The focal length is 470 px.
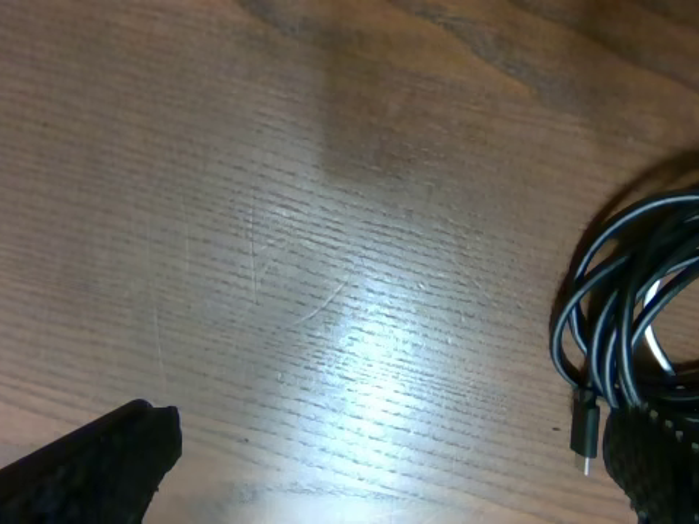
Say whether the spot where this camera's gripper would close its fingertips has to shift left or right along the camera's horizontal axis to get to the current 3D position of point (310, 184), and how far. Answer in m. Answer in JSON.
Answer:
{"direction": "left", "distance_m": 0.021}

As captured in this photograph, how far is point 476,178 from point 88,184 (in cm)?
13.6

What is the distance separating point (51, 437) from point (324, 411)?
0.126 metres

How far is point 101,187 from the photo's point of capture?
175mm

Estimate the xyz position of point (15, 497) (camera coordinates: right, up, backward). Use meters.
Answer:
(-0.042, -0.030, -0.064)

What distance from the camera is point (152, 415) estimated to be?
96mm

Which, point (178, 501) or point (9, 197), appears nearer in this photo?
point (9, 197)

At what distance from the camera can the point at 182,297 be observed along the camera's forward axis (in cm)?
18.9

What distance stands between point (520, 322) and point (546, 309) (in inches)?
0.43

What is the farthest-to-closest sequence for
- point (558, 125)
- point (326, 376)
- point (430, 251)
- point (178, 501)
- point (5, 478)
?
point (178, 501) → point (326, 376) → point (430, 251) → point (558, 125) → point (5, 478)

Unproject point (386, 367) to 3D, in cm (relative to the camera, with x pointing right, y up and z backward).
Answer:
(1.5, -4.3, -19.1)

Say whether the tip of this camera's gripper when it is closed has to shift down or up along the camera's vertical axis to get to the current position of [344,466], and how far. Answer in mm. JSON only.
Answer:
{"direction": "down", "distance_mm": 59}

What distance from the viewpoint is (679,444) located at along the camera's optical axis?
7.3 centimetres

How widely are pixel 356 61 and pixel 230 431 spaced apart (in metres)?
0.161

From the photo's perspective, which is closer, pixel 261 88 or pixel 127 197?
pixel 261 88

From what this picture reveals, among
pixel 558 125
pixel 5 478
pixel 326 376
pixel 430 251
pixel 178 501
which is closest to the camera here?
pixel 5 478

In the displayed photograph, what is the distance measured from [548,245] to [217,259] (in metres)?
0.121

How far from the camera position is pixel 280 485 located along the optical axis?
0.731ft

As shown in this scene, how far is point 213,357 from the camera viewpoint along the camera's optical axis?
19.9cm

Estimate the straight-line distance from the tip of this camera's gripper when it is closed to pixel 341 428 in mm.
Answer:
118

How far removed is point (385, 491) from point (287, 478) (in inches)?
1.79

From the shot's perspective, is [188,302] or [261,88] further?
[188,302]

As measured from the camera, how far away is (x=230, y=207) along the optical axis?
0.172 m

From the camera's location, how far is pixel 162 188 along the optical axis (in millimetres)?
173

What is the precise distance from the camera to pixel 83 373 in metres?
0.209

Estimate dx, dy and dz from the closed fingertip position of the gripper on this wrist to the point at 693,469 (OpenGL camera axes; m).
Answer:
(0.046, 0.001, 0.026)

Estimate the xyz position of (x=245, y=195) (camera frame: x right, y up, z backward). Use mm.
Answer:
(-36, 23, -170)
